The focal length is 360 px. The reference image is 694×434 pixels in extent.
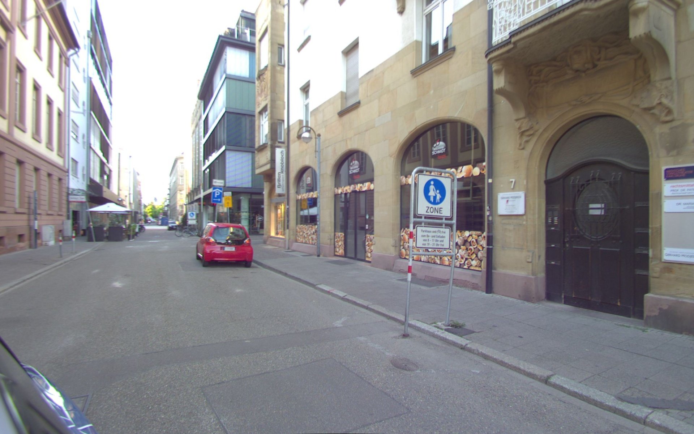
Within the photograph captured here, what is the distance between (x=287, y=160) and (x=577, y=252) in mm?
13885

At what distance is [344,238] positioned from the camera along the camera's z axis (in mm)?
12837

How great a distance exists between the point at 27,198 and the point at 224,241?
13.0m

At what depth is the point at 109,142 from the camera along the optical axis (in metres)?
48.1

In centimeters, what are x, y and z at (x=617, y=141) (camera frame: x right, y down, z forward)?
(593, -156, 776)

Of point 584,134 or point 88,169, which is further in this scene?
point 88,169

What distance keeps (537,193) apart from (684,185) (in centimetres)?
198

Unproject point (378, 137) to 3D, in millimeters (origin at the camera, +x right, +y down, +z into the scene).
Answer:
(1070, -2222, 10560)

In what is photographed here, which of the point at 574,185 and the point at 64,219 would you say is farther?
the point at 64,219

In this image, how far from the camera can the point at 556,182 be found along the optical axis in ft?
20.4

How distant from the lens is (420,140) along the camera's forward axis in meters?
9.61

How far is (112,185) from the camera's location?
5293 cm

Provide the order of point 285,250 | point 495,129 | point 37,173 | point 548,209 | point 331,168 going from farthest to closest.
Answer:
point 37,173 > point 285,250 > point 331,168 > point 495,129 > point 548,209

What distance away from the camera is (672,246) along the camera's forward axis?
4.59m

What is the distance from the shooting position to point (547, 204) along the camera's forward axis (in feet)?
20.7

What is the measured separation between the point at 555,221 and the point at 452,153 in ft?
8.08

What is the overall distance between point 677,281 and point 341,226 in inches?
399

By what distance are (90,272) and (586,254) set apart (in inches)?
492

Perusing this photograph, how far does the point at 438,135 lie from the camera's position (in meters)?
9.93

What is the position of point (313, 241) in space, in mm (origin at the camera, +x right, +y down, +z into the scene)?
(-1213, 1063, 15405)

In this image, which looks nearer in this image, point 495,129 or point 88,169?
point 495,129

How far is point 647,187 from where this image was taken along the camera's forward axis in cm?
504

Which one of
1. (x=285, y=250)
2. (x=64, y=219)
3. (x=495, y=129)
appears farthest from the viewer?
(x=64, y=219)
